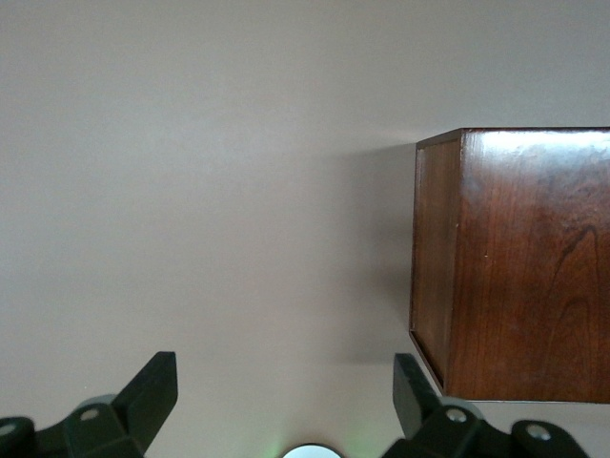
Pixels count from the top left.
- Is the wooden box near x=511, y=283 on the left or right of the gripper as seen in the photo?
- right
- How far is it, along the gripper's heading, from the fingertips to the wooden box near x=511, y=283? Use inches.
- 11.1 in
